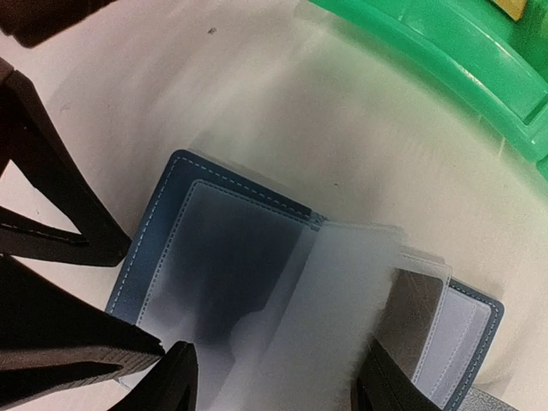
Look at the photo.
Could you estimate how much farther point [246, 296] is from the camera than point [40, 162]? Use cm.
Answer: 3.1
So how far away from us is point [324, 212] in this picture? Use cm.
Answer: 11.1
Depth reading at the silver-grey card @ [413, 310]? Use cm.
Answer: 10.1
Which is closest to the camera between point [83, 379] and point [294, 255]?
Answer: point [83, 379]
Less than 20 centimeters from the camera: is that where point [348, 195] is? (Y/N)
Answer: Y
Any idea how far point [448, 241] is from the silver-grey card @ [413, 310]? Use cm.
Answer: 3.2
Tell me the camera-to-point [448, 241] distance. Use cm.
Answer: 10.7
